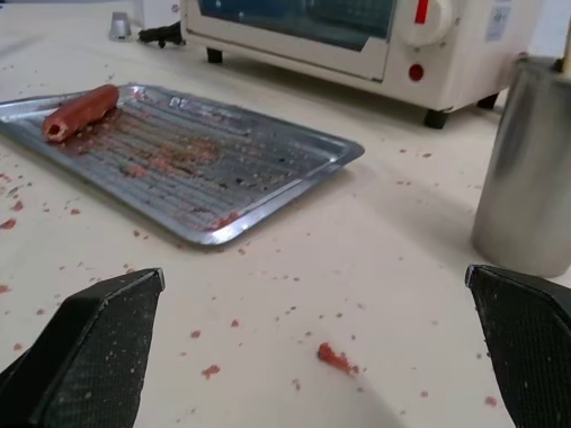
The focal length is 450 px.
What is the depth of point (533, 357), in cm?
7.7
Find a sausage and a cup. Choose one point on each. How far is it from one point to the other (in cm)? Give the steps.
Sausage: pixel (80, 112), depth ≈ 30.6 cm
Cup: pixel (554, 167), depth ≈ 18.0 cm
Difference across the image ≈ 26.3 cm
Depth difference = 30.6 - 18.0 = 12.6 cm
Straight-line distance = sqrt(difference across the image^2 + depth difference^2) = sqrt(26.3^2 + 12.6^2) = 29.2 cm
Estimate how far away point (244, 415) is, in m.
0.13
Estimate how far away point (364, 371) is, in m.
0.15
